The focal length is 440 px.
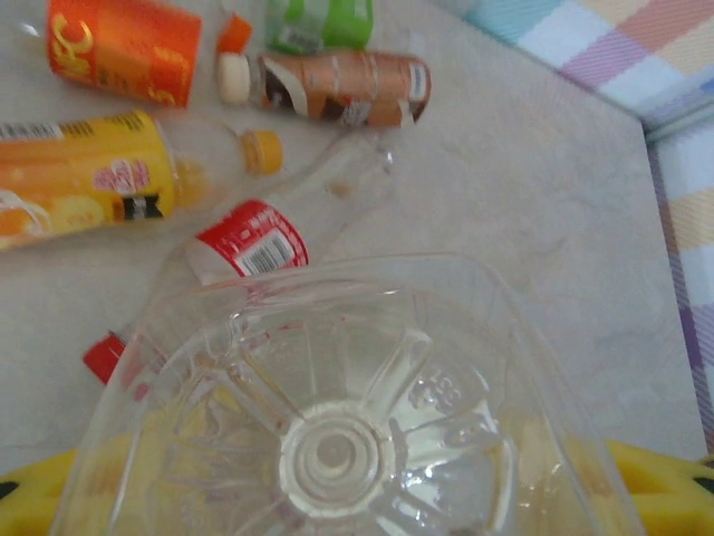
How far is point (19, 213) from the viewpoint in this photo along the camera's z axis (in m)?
0.20

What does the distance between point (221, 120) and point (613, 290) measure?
1.594 feet

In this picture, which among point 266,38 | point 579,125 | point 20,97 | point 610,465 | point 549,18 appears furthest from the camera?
point 579,125

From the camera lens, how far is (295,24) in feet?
1.09

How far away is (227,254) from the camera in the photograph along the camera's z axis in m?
0.24

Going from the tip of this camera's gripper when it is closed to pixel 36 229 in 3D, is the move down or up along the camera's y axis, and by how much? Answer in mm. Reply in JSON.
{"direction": "up", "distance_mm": 55}

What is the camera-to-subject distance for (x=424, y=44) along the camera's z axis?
464 millimetres

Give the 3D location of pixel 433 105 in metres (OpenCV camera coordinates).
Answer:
(0.085, -0.168, 0.448)

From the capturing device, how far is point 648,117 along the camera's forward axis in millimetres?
698

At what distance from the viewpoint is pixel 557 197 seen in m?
0.52

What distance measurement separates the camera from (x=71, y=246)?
0.26 meters

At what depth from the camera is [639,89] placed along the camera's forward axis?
639 mm

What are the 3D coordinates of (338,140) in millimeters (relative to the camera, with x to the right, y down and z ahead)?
(-10, -110, 374)

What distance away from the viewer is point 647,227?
24.28 inches

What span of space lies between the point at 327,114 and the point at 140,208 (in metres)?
0.17

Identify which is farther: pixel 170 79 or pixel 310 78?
pixel 310 78

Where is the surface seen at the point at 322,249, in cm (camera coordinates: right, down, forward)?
(-2.1, -1.5, 34.0)

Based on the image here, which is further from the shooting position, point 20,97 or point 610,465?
point 20,97

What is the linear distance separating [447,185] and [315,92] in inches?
6.60

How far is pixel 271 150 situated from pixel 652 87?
63.1cm

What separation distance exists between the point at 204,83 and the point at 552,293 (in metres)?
0.39

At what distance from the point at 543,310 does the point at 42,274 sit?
43.4 cm

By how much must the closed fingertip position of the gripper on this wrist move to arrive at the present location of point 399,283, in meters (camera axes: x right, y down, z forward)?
(0.040, -0.024, 0.270)

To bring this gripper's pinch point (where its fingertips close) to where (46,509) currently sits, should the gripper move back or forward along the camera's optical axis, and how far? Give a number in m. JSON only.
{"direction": "back", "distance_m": 0.036}

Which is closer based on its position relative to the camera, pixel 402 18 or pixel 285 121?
pixel 285 121

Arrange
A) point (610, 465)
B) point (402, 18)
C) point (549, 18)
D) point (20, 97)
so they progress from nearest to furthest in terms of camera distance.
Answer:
point (610, 465), point (20, 97), point (402, 18), point (549, 18)

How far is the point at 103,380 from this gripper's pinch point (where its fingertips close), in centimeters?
17.1
